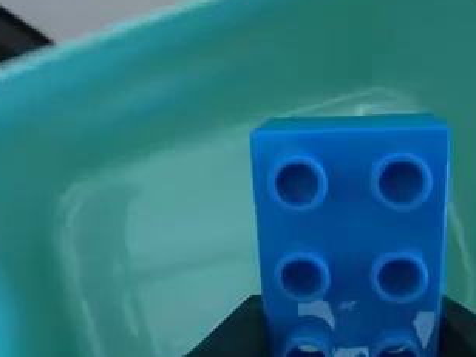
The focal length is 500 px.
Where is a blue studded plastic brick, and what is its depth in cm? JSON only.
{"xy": [351, 172], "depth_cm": 7.7}
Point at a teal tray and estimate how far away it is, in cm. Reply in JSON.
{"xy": [62, 172], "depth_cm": 21.6}
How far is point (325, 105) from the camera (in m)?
0.216
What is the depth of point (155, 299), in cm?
22.4
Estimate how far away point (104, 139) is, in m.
0.205
